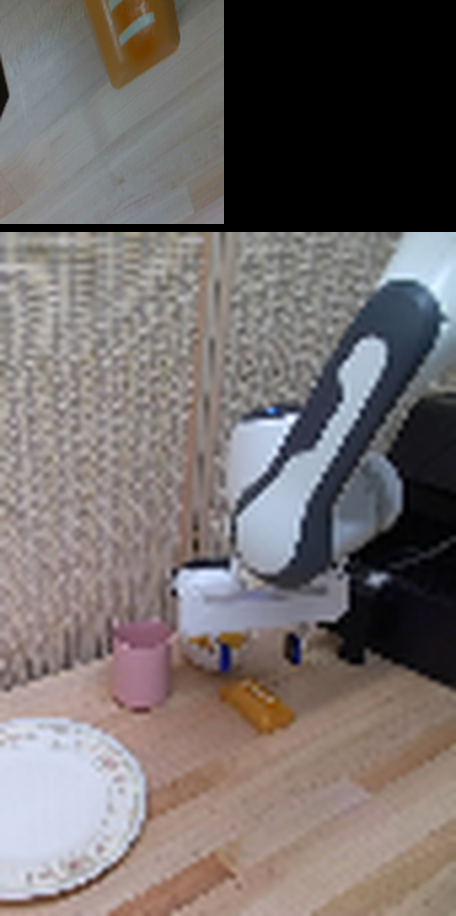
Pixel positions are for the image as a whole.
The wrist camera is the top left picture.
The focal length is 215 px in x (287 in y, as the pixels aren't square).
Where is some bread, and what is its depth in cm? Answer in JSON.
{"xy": [133, 37], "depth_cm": 12.3}
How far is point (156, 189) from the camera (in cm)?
20.3
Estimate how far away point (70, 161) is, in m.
0.180
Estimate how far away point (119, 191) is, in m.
0.199
